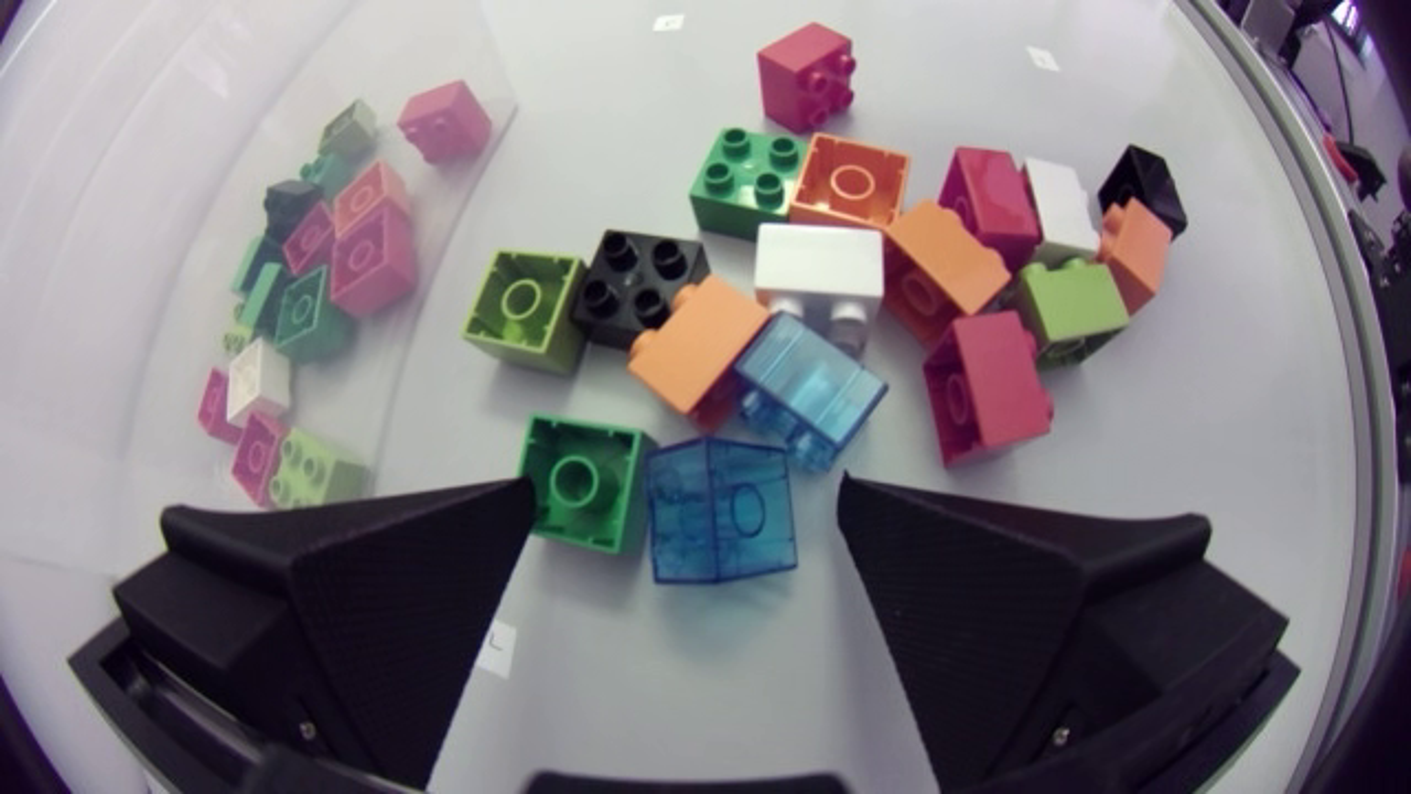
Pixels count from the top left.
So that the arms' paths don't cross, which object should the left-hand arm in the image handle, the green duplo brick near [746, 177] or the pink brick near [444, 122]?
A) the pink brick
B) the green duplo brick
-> A
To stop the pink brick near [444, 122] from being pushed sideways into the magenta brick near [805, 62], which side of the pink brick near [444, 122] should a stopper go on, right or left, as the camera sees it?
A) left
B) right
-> B
